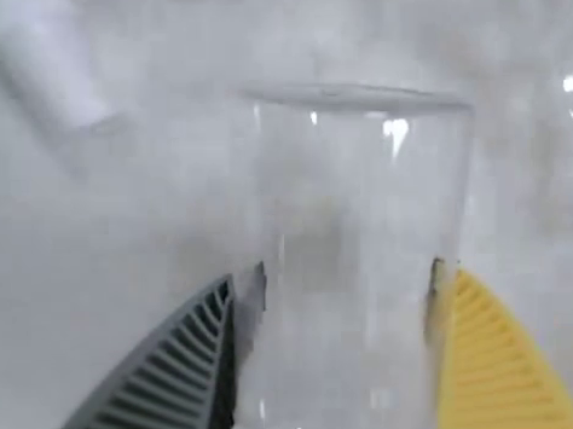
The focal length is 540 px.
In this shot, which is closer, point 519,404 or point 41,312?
point 519,404

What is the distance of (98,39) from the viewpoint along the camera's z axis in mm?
134

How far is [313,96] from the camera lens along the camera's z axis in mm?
138

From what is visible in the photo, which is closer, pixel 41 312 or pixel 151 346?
pixel 151 346

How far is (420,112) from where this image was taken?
0.450 ft

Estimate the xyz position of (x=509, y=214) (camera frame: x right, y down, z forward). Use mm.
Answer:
(60, 0, 145)

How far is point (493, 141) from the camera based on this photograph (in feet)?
0.46

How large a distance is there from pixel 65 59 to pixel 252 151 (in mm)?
50

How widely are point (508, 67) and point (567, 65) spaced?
0.02m

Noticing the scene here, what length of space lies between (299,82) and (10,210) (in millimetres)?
81

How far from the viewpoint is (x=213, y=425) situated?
93mm

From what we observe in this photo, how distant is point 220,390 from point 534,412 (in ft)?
0.18

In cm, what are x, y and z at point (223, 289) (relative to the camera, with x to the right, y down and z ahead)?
(-1.5, 1.7, 12.8)

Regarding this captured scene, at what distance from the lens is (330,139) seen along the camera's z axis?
0.459 ft

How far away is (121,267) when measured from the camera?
149 mm

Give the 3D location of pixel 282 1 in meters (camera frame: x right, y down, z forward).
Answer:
(-0.001, -0.052, 0.132)

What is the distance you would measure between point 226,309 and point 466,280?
0.06 meters

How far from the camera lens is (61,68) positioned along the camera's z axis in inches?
5.40

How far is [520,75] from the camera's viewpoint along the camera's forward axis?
134mm

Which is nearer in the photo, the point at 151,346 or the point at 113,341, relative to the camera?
the point at 151,346

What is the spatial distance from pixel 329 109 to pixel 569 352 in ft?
0.32
